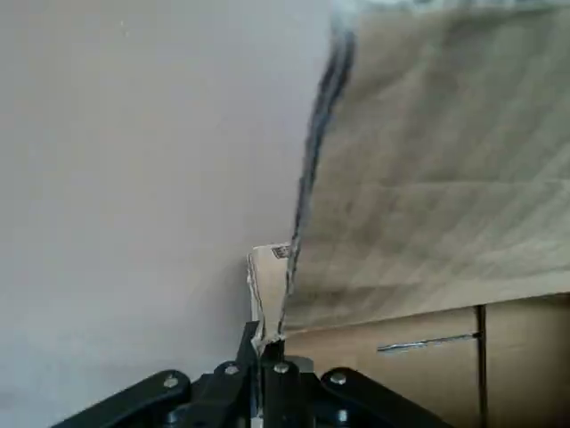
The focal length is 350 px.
For the spot at pixel <336, 172> and the spot at pixel <104, 182>, which is farther from the camera? Tell me briefly.
=> The spot at pixel <104, 182> is the farther one.
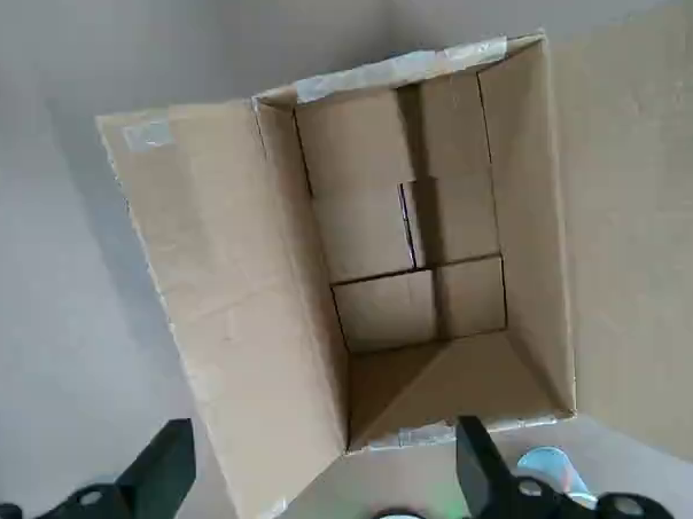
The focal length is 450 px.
For the spot at pixel <36, 119> and the spot at pixel <558, 503>, which is farther from the camera? Tell me briefly.
=> The spot at pixel <36, 119> is the farther one.
